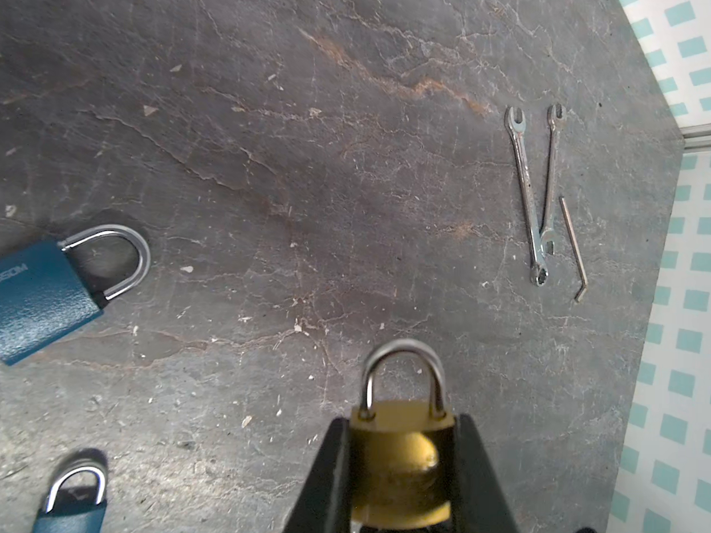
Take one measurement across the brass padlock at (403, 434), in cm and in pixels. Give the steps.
Real size ~ 2.3 cm
Endpoints: (351, 434), (452, 434)
Size in pixels = 452 - 351 = 101 px
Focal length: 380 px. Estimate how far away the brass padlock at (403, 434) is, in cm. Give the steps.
Distance = focal length * real size / size in pixels = 380 * 2.3 / 101 = 8.7 cm
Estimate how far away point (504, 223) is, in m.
0.359
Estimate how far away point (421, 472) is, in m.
0.074
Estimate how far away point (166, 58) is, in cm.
19.1
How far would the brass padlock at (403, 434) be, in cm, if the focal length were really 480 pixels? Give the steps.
Distance = focal length * real size / size in pixels = 480 * 2.3 / 101 = 10.9 cm
